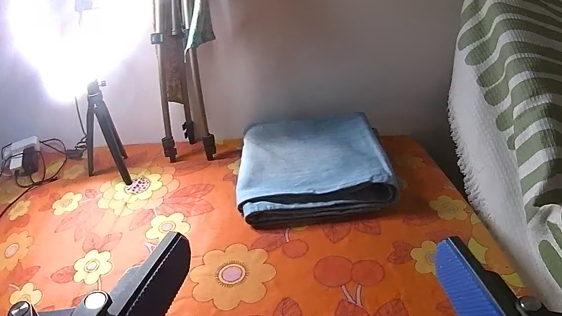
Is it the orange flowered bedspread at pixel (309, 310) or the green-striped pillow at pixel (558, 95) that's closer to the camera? the orange flowered bedspread
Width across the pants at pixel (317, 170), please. about 9.5 inches
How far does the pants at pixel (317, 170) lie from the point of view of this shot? about 18.7 inches
